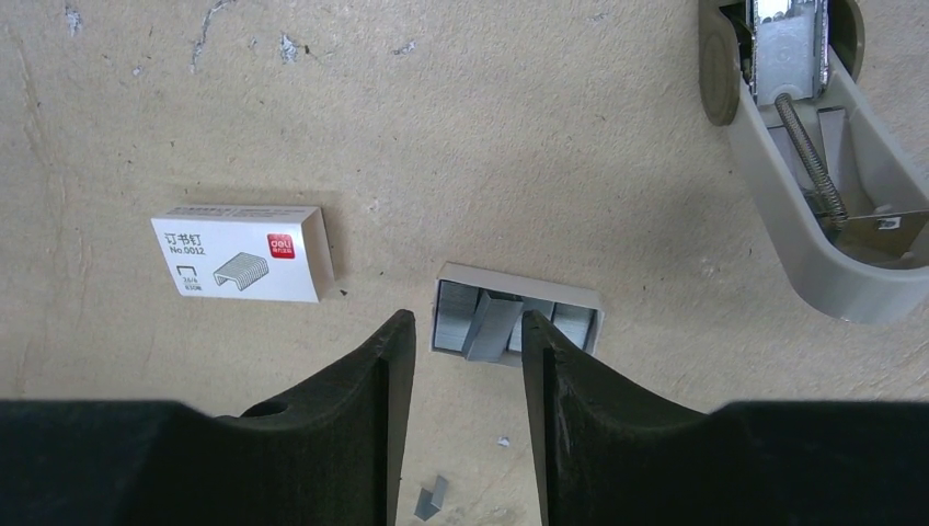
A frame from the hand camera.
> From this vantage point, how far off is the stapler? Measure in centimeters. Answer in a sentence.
Looking through the camera, the stapler is about 8.3 cm away.
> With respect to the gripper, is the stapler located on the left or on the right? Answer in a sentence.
From the hand's current position, the stapler is to the right.
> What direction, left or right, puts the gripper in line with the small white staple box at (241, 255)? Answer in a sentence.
Measured against the claw, the small white staple box lies left.
